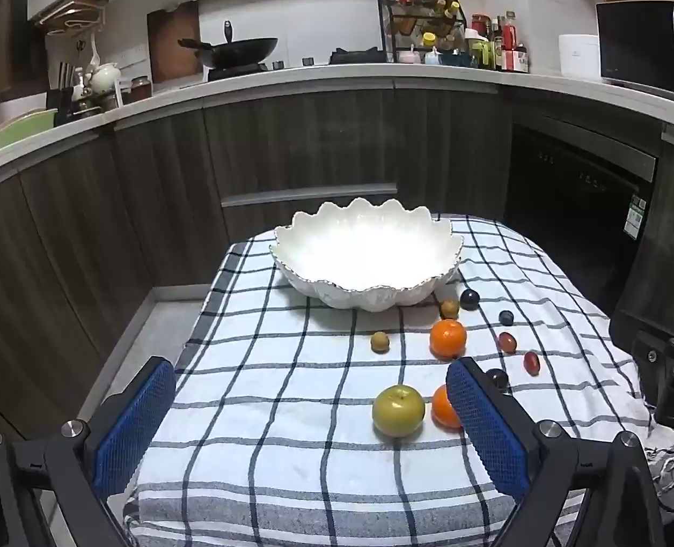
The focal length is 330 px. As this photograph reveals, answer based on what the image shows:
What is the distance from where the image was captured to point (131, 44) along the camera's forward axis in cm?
108.2

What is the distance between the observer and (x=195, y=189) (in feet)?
3.316

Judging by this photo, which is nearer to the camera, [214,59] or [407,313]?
[407,313]

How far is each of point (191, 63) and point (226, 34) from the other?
1.748ft

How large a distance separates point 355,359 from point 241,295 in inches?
8.19

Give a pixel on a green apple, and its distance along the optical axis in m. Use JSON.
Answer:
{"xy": [398, 411], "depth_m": 0.258}

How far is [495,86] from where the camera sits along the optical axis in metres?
0.860

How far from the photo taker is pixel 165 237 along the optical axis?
1101 millimetres

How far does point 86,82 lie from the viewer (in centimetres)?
101.0

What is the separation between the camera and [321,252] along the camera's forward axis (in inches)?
21.90

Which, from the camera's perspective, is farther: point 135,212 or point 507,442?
point 135,212

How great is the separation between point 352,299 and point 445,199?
82.7 centimetres

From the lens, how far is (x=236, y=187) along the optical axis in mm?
1022

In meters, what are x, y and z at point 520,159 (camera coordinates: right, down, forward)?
(0.597, -0.359, 0.899)

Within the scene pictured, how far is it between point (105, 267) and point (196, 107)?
0.602 m

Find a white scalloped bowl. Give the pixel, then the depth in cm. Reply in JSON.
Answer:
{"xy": [367, 256], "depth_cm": 55.1}

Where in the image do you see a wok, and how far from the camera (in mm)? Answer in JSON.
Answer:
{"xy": [237, 49], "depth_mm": 929}

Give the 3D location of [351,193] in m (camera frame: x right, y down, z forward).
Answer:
(0.050, -0.257, 1.047)

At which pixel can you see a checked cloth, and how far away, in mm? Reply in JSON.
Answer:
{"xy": [293, 437], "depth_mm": 281}

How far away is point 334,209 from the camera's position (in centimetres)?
59.1

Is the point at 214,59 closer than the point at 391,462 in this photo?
No

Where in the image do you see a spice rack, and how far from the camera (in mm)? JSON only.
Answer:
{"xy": [422, 24], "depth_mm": 1071}

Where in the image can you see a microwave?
(664, 51)
